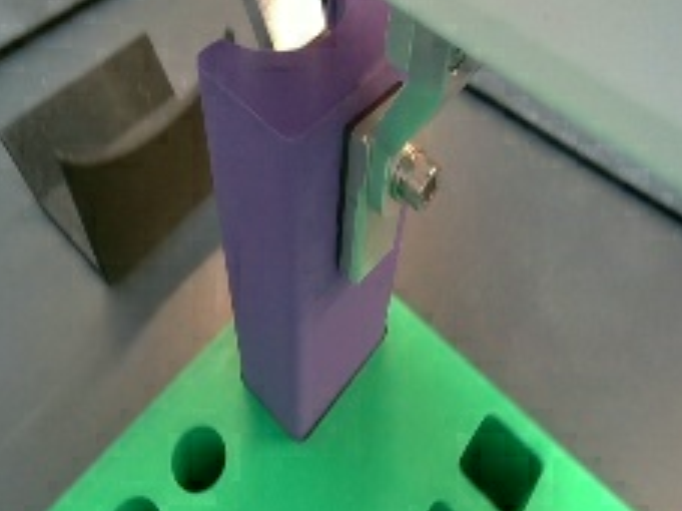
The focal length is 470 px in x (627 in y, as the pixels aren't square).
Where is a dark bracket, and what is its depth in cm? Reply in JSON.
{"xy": [115, 157], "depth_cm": 25.6}
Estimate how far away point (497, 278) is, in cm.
29.4
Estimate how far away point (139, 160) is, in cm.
27.0
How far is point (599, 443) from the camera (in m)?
0.245
